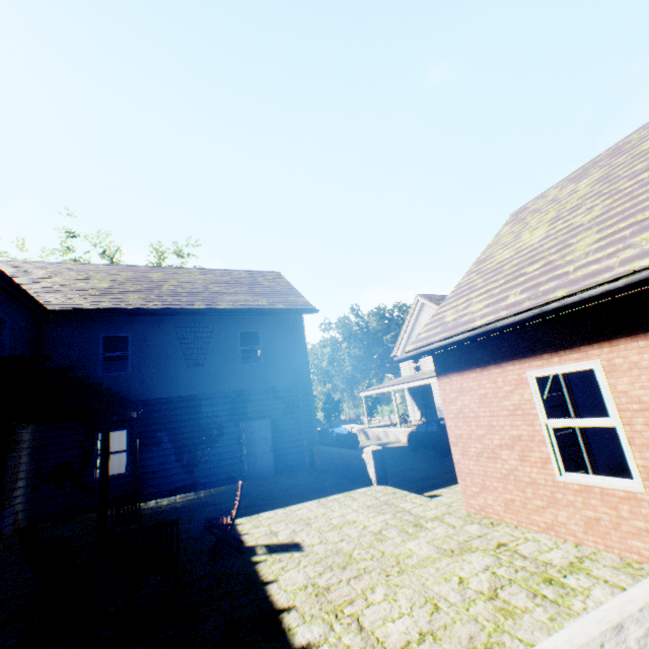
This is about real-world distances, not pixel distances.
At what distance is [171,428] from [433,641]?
1135 cm

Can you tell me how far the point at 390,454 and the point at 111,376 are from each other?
44.6 feet

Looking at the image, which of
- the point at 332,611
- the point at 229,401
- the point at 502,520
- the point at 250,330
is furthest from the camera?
the point at 250,330

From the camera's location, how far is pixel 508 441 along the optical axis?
17.9 feet

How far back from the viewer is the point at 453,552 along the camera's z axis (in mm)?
4758

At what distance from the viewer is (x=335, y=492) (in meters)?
9.09

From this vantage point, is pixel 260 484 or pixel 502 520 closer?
pixel 502 520

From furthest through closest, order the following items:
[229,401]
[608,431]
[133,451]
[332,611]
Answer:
[229,401] → [133,451] → [608,431] → [332,611]

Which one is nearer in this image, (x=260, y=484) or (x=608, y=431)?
(x=608, y=431)

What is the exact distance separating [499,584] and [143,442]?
38.4ft

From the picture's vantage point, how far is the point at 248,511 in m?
8.32

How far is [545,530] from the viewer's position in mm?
4934

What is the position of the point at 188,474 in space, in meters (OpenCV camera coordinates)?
(-5.01, 5.50, 11.93)

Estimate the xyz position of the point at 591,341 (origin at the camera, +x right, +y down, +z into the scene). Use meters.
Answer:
(3.55, 0.22, 4.31)

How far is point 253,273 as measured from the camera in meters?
20.2

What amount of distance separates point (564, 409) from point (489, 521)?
13.8 ft

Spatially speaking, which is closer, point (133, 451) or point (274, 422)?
point (133, 451)

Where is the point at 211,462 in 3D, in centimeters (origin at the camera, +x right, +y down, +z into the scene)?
(-429, 525, 1231)

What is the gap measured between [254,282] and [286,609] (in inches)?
627

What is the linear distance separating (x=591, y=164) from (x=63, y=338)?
17.3 metres

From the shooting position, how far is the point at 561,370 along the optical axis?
4.66 meters

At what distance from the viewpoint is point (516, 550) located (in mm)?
4566

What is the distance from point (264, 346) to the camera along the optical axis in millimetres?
14359
